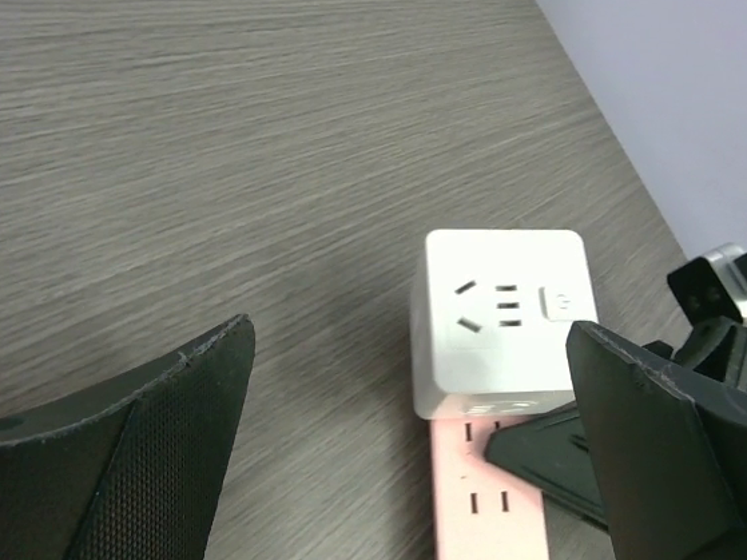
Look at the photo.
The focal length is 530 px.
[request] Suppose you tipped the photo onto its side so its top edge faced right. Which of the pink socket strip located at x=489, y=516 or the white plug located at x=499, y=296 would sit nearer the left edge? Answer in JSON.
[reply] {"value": "the pink socket strip"}
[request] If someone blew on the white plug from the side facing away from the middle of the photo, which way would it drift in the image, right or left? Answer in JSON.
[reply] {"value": "left"}
